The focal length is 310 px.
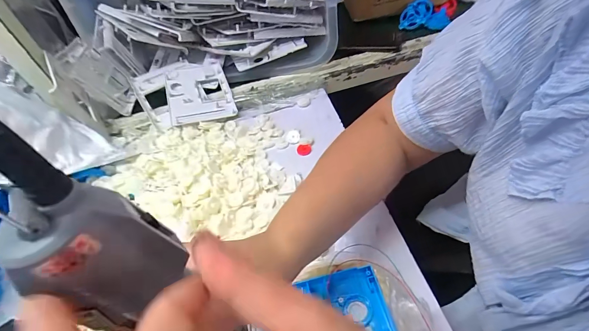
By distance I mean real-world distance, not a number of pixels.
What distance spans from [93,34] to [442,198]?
72.2 cm

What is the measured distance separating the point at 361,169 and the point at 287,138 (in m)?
0.25

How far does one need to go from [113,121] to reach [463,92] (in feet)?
2.05

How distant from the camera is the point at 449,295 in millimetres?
406

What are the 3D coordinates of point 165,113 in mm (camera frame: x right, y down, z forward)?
(-243, -98, 590)

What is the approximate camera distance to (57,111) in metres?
0.50

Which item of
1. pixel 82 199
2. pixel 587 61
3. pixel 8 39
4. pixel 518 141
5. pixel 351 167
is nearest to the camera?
pixel 82 199

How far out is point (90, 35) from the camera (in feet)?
2.04

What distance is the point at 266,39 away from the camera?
632 mm

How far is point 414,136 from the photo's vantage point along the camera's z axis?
330 millimetres

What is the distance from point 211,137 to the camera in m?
0.56

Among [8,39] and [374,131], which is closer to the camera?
[374,131]

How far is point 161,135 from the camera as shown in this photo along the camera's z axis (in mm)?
568

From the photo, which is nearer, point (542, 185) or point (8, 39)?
point (542, 185)

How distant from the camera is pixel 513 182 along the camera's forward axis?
0.26 m

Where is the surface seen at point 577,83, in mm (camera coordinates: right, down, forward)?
(177, -51, 196)

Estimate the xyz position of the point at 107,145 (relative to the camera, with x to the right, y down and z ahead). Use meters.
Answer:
(-0.299, -0.032, 0.501)

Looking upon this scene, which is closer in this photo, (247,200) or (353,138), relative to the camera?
(353,138)

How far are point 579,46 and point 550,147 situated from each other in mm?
69

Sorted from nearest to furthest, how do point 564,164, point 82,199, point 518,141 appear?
point 82,199 < point 564,164 < point 518,141

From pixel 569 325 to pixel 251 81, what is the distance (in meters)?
0.60

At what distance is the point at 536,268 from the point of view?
9.45 inches

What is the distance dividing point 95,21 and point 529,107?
2.422 feet
